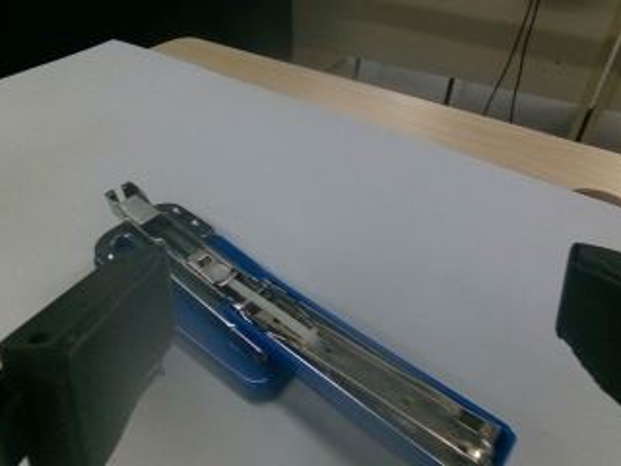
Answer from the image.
1. Give the depth of the surface at [404, 105] relative to the camera. Give it in inches.
approx. 15.9 in
2. Tell me the distance between the camera and the surface at [98, 224]. Give it in inches.
approx. 10.5 in
3. How far does the camera sit from the surface at [569, 111]? Give it in inches.
approx. 48.8 in
4. Could you check if the surface at [233, 344] is closer to the camera than 20 in? (yes/no)
yes
5. I'd like the distance from the camera to the surface at [259, 51]. Give it in inches.
approx. 46.2 in
6. Ranking the surface at [294, 183] and the surface at [521, 270] by distance from the camera, which comes out farther?
the surface at [294, 183]
7. In three-dimensional space, how far apart are the surface at [98, 224] and the surface at [404, 105]? Give it in inches.
approx. 11.3 in
